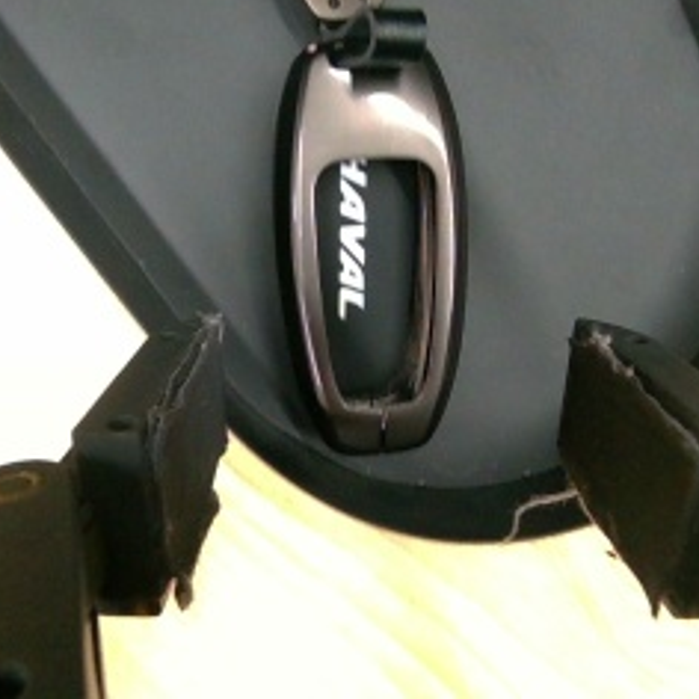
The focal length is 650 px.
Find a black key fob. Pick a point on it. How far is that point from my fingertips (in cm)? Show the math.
Where the fingertips would meet: pixel (392, 392), depth ≈ 11.2 cm
Black key fob: pixel (371, 196), depth ≈ 14.2 cm
Ahead = object depth − fingertip depth = 14.2 − 11.2 = 3.0 cm
Right of the fingertips ≈ -0.2 cm
Down from the fingertips ≈ -4.1 cm
Distance = √(ahead² + right² + down²) = √(3.0² + (-0.2)² + (-4.1)²) = 5.1 cm
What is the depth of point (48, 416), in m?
0.15
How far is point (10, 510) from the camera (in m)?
0.06
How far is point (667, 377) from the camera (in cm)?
8.4
